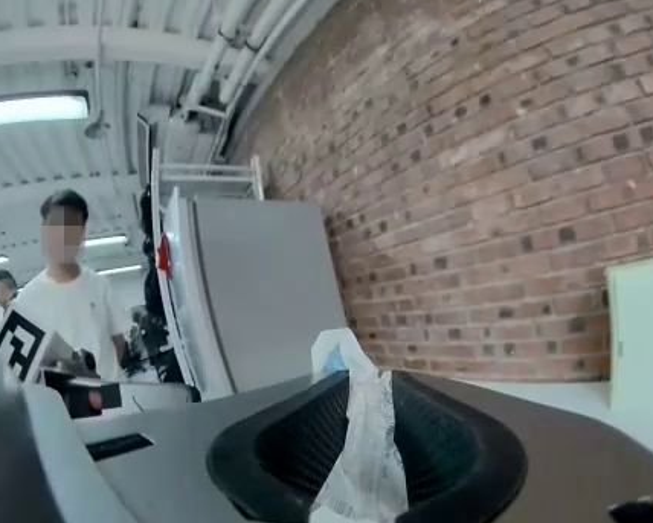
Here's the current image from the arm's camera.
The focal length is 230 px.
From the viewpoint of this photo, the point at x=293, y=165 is 1.211 m away.
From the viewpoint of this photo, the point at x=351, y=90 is 0.829 m away.
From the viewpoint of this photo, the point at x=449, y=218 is 0.608 m away.
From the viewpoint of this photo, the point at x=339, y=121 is 0.905 m away.
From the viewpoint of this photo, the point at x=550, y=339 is 0.412 m away.
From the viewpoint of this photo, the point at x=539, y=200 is 0.405 m away.
